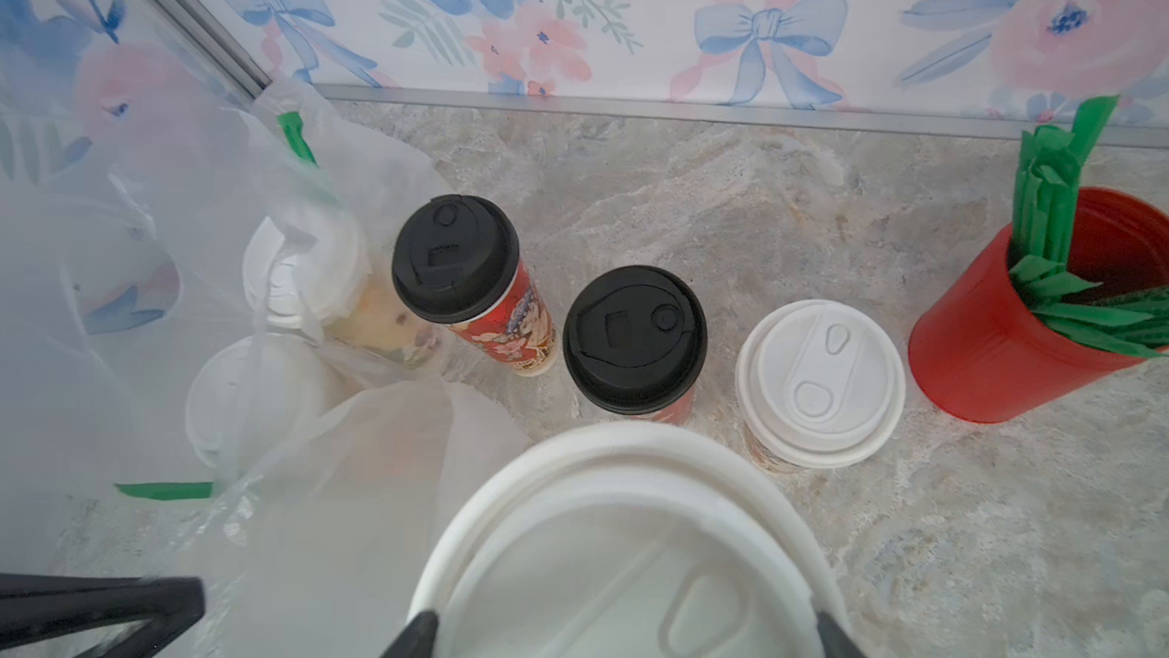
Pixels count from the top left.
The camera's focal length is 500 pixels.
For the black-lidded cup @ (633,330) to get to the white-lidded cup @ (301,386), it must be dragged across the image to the left.
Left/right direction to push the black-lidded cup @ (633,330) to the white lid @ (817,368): right.
